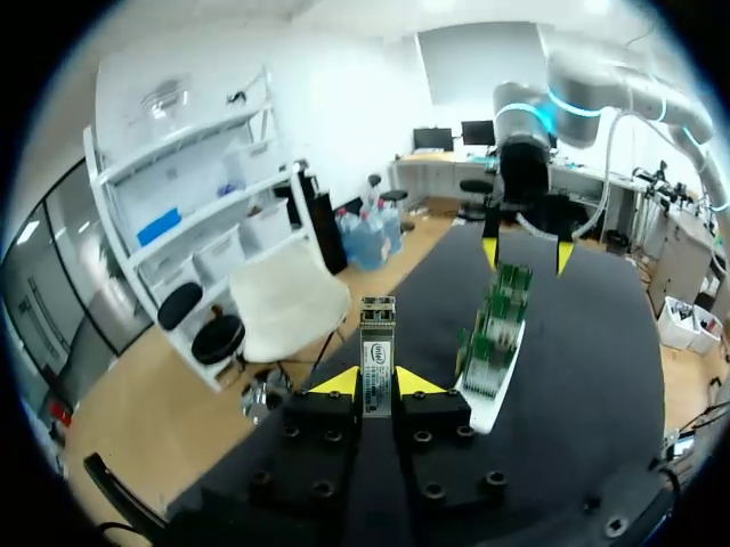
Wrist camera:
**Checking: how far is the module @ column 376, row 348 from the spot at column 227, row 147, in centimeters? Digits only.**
190.5

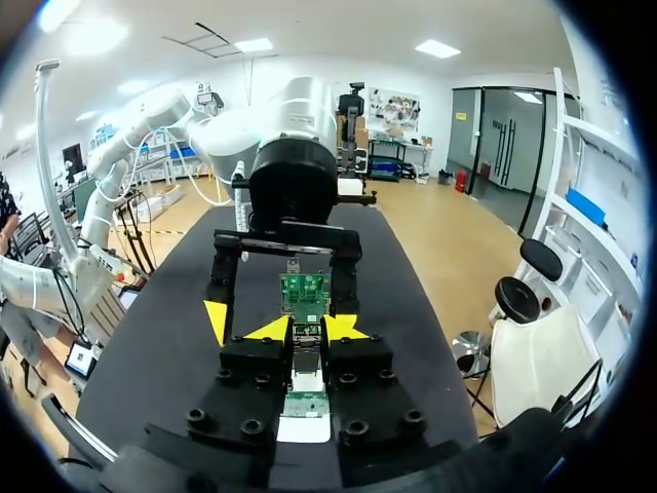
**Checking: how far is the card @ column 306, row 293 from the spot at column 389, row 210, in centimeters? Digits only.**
261.7

